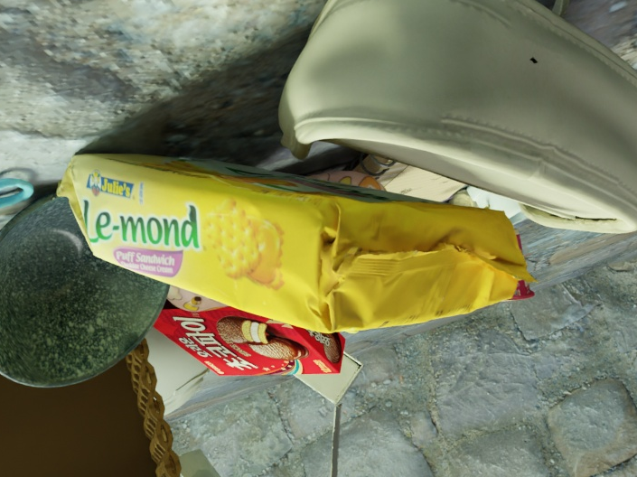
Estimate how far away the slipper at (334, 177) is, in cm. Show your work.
Edge pixels: (175, 307), (362, 171)
Physical size parallel to the image plane ≈ 17.5 cm
Size in the image = √((362 - 175)² + (307 - 171)²) = 231 px
Focal length ≈ 830 px
Distance = focal length × physical size / size in the image = 830 × 17.5 / 231 = 62.9 cm
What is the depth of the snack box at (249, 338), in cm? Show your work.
Edge pixels: (153, 323), (341, 369)
Physical size parallel to the image plane ≈ 17.8 cm
Size in the image = √((341 - 153)² + (369 - 323)²) = 194 px
Distance = focal length × physical size / size in the image = 830 × 17.8 / 194 = 76.2 cm
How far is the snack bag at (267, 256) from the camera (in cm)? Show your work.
Edge pixels: (58, 195), (531, 277)
Physical size parallel to the image plane ≈ 27.5 cm
Size in the image = √((531 - 58)² + (277 - 195)²) = 480 px
Distance = focal length × physical size / size in the image = 830 × 27.5 / 480 = 47.6 cm
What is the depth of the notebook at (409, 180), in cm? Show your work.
Edge pixels: (355, 164), (454, 195)
Physical size parallel to the image plane ≈ 8.8 cm
Size in the image = √((454 - 355)² + (195 - 164)²) = 104 px
Distance = focal length × physical size / size in the image = 830 × 8.8 / 104 = 70.2 cm
